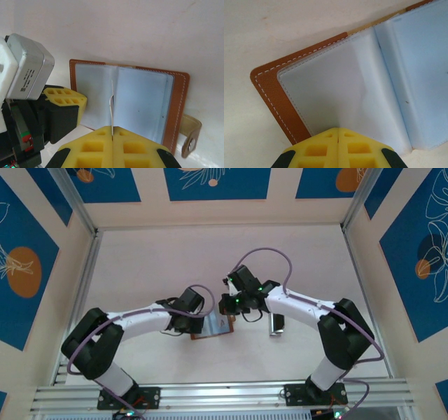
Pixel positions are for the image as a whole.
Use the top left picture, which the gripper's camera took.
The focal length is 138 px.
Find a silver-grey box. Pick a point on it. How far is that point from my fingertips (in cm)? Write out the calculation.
Where the fingertips would meet: pixel (113, 132), depth ~ 9.4 cm
Silver-grey box: pixel (29, 66), depth ~ 9.8 cm
Ahead = object depth - fingertip depth = 9.8 - 9.4 = 0.4 cm
Right of the fingertips ~ -6.0 cm
Down from the fingertips ~ -4.6 cm
Distance = sqrt(ahead**2 + right**2 + down**2) = sqrt(0.4**2 + (-6.0)**2 + (-4.6)**2) = 7.6 cm
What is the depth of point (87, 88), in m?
0.21
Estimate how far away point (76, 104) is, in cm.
17.2
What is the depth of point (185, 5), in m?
0.14
